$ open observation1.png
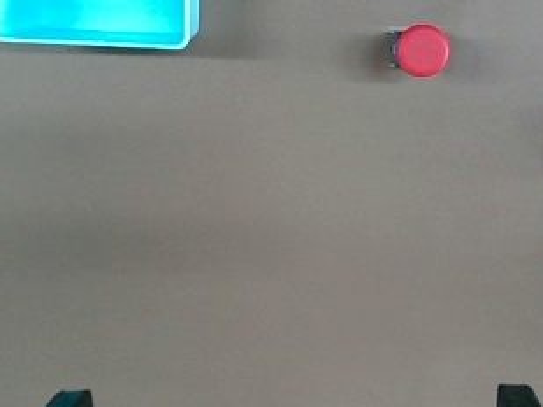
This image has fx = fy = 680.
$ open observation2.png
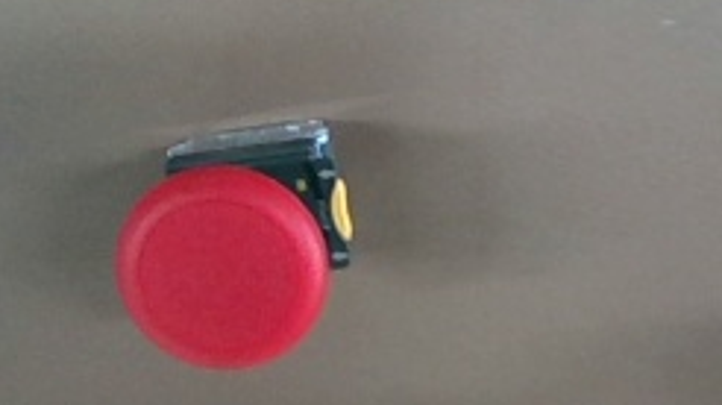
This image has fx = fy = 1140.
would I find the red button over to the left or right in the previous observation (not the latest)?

right

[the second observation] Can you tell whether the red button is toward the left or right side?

left

